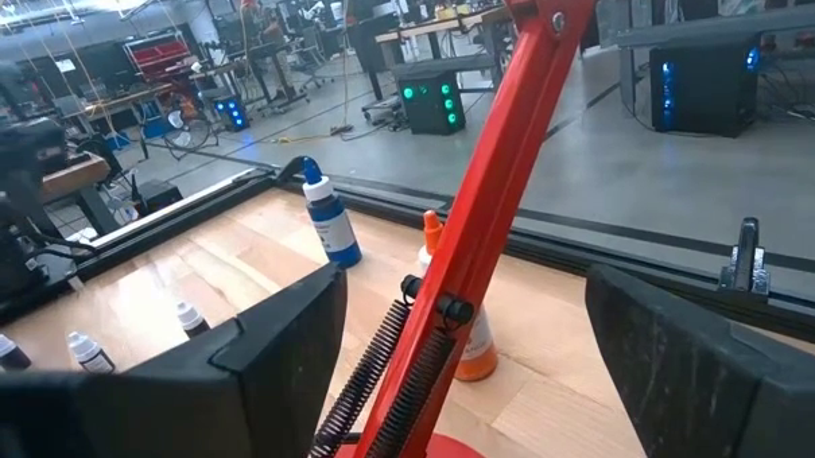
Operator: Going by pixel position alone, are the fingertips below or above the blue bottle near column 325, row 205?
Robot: below
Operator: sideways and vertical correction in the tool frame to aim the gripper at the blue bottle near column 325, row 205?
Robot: 0.114m left; 0.084m down
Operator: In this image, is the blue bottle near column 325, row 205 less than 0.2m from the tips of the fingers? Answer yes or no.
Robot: no
